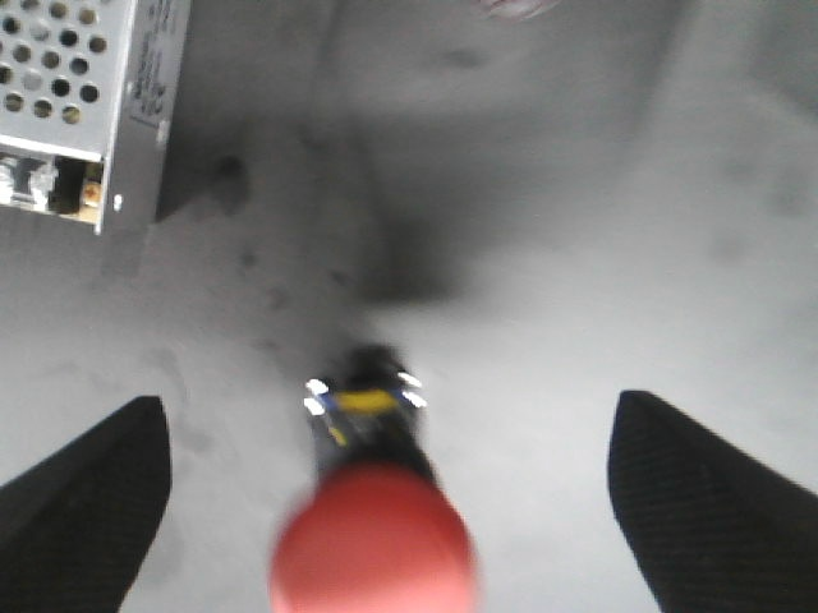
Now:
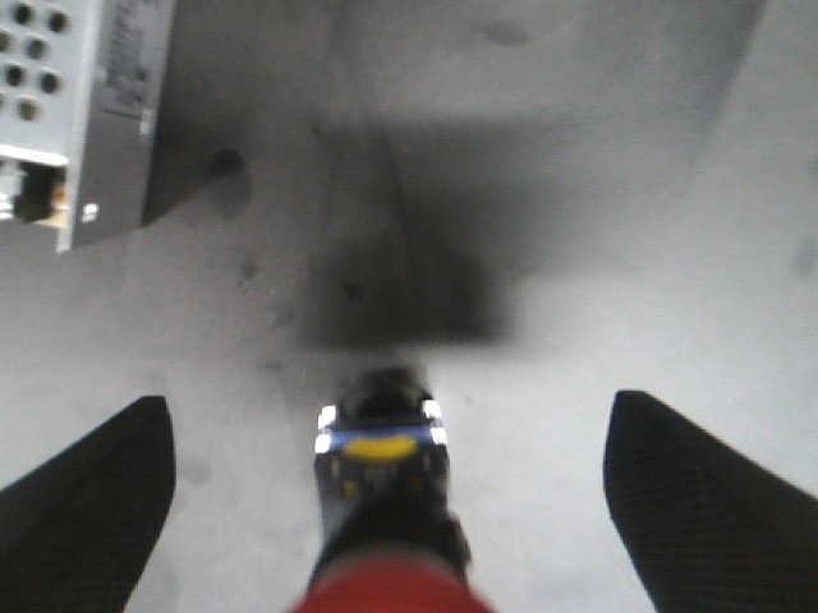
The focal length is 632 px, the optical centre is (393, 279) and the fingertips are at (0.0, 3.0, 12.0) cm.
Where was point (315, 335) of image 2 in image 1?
[306, 317]
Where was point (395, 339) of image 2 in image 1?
[375, 320]
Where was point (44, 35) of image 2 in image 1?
[85, 54]
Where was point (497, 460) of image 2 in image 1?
[467, 427]
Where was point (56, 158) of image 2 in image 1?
[92, 155]
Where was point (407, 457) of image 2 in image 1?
[390, 414]
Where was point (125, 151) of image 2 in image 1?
[146, 153]
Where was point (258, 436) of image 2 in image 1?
[256, 408]
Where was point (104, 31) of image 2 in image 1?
[134, 52]
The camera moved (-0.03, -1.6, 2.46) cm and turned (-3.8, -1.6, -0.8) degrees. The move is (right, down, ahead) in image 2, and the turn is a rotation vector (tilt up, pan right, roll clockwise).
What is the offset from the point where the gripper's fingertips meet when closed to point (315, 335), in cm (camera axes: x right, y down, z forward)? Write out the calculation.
In image 1: (306, 317)
Lens distortion: small
Corrected for the turn = (306, 317) rotated by (3.8, 1.6, 0.8) degrees = (324, 274)
Disparity in y = 274 - 335 = -61 px
Pixels from centre = 274 - 279 = -5 px
Depth = (focal length * move down - pixels from centre * move ahead) / disparity = (632 * (-1.6) - (-5) * 2.46) / (-61) = (-1011.2 - (-12.3)) / (-61) = -998.9 / (-61) = 16.4 cm
Right of the camera = (x - centre x) * depth / focal length = (315 - 393) * 16.4 / 632 = -2.0 cm
Down from the camera = (y - centre y) * depth / focal length = (335 - 279) * 16.4 / 632 = 1.5 cm
Offset = (right, down, depth) - fingertips = (-2.0, 1.5, 16.4) - (0.0, 3.0, 12.0) = (-2.0, -1.5, 4.4) cm
Between the fingers? no
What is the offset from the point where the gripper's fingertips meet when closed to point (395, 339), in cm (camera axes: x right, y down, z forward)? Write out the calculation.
In image 1: (375, 320)
Lens distortion: small
Corrected for the turn = (375, 320) rotated by (3.8, 1.6, 0.8) degrees = (392, 278)
Disparity in y = 278 - 339 = -61 px
Pixels from centre = 278 - 279 = -1 px
Depth = (focal length * move down - pixels from centre * move ahead) / disparity = (632 * (-1.6) - (-1) * 2.46) / (-61) = (-1011.2 - (-2.46)) / (-61) = -1008.74 / (-61) = 16.5 cm
Right of the camera = (x - centre x) * depth / focal length = (395 - 393) * 16.5 / 632 = 0.1 cm
Down from the camera = (y - centre y) * depth / focal length = (339 - 279) * 16.5 / 632 = 1.6 cm
Offset = (right, down, depth) - fingertips = (0.1, 1.6, 16.5) - (0.0, 3.0, 12.0) = (0.1, -1.4, 4.5) cm
Between the fingers? no
